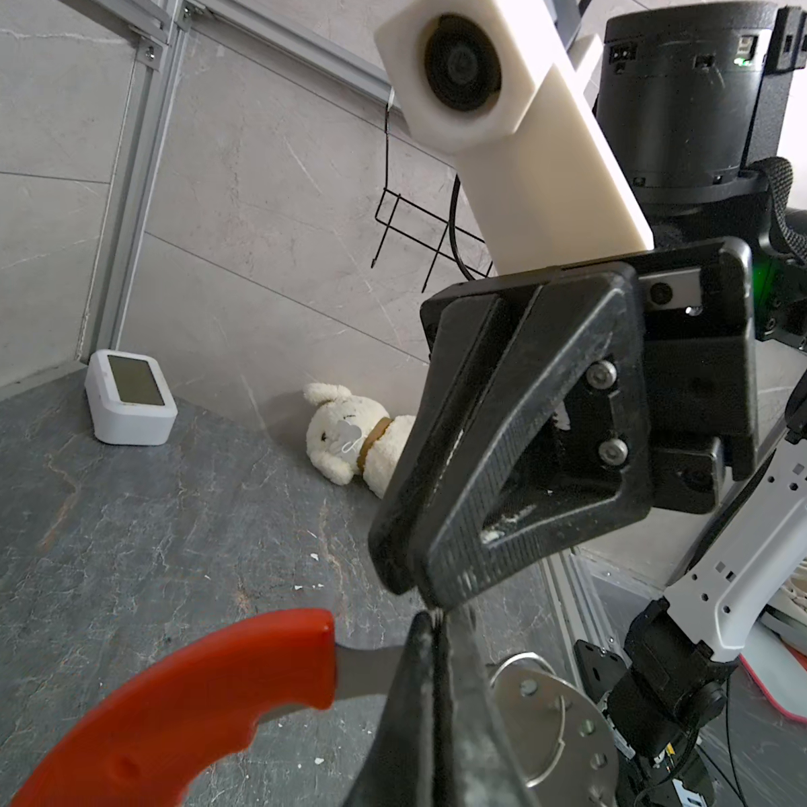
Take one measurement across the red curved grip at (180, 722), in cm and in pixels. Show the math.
Real span ≈ 2.1 cm
Edge pixels: (146, 670), (208, 765)
Span in pixels = √((208 - 146)² + (765 - 670)²) = 113 px
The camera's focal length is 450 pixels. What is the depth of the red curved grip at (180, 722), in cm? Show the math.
Distance = focal length × real span / span in pixels = 450 × 2.1 / 113 = 8.4 cm
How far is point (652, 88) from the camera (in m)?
0.150
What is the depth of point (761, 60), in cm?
15.3
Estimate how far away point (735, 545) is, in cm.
40.1
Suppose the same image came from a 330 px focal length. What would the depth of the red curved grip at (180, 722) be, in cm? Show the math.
Distance = focal length × real span / span in pixels = 330 × 2.1 / 113 = 6.1 cm
